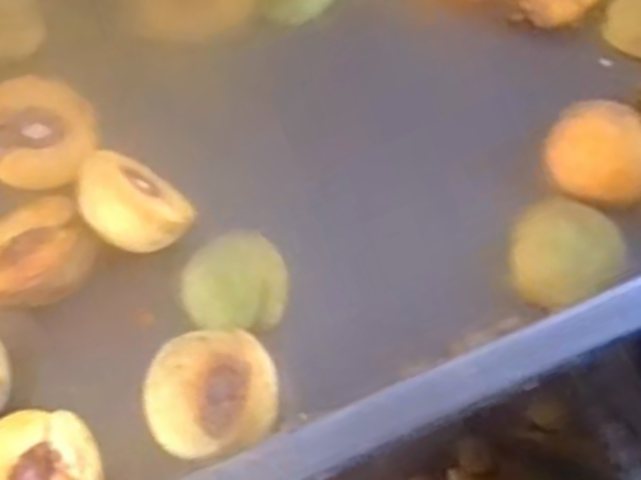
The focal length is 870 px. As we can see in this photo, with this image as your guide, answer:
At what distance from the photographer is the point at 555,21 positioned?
0.49 meters

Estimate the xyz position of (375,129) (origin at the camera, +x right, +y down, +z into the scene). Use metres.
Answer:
(0.033, -0.066, 0.512)

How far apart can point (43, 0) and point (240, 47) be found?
0.424 ft

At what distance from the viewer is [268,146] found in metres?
0.52

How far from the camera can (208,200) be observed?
513 mm

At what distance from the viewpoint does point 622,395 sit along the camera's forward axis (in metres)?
0.59

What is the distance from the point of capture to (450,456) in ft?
2.14

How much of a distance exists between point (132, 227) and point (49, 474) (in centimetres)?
12.2

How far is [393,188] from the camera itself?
0.51 m

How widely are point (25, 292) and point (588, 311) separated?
27.6 cm

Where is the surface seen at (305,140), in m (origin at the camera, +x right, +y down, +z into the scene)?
(-0.008, -0.059, 0.515)

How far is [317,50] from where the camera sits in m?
0.52

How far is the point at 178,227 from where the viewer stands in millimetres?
452

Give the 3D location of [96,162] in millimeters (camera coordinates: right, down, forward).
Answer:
(-113, -40, 454)

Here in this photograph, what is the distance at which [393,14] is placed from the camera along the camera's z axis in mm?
524

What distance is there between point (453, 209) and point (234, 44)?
16.0 cm

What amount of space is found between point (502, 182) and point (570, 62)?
0.274 ft

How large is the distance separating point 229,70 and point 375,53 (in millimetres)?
87
